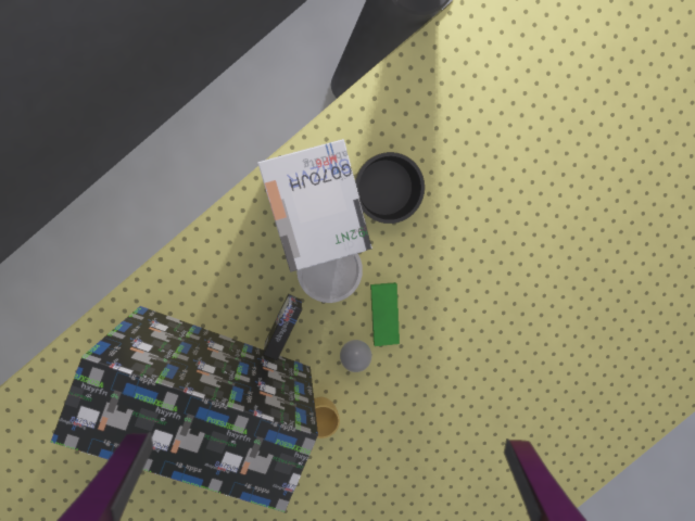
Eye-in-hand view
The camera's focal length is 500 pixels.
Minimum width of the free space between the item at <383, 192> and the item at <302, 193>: 1.9 centimetres
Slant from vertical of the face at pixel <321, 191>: 90 degrees
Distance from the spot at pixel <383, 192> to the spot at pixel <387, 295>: 13.2 centimetres
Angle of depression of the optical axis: 78 degrees
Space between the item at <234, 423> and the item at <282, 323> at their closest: 1.1 centimetres
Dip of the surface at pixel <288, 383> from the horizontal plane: 90 degrees
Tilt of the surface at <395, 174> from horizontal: 0 degrees
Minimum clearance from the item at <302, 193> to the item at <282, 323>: 6.9 centimetres
